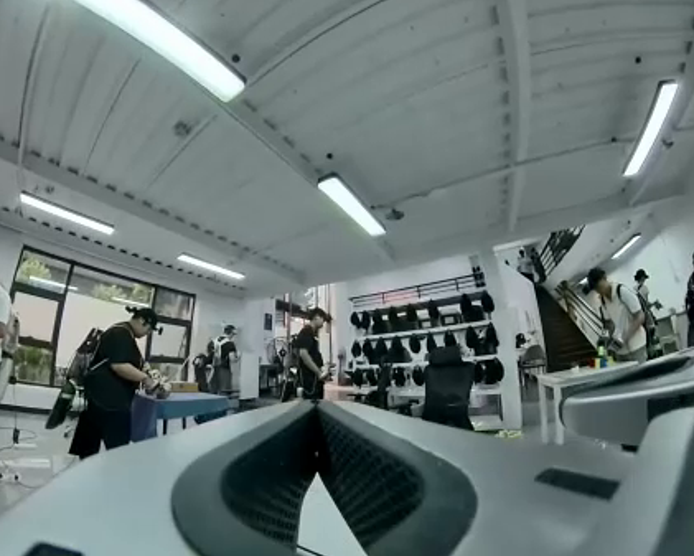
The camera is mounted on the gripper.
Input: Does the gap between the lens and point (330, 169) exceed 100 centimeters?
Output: Yep
